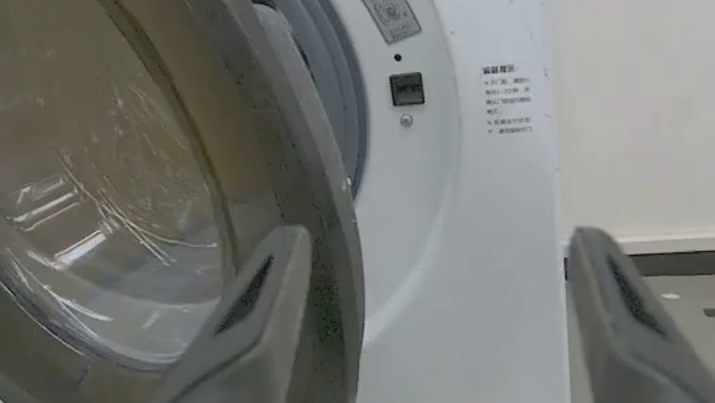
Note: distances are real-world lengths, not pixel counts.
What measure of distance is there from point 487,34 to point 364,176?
142mm

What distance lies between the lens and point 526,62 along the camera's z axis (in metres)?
0.400

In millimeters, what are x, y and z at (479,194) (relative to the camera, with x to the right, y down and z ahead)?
(85, -5, 447)

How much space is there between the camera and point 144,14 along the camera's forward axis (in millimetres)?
262

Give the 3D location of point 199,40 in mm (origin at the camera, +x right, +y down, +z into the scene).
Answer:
(-58, -60, 249)

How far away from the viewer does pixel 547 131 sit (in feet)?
1.363

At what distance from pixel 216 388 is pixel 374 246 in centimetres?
42.3

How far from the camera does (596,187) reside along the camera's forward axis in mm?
943

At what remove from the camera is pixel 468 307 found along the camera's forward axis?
1.606 feet

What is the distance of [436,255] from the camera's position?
0.479 metres

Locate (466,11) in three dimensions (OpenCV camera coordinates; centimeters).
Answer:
(6.7, -11.7, 39.6)

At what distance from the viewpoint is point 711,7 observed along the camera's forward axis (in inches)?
31.73

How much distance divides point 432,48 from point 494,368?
0.255m

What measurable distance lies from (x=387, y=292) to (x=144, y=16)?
31.1 cm

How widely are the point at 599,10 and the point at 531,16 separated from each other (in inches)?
20.46

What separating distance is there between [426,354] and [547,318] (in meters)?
0.102

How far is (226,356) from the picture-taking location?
86mm

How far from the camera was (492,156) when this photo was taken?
0.432 metres
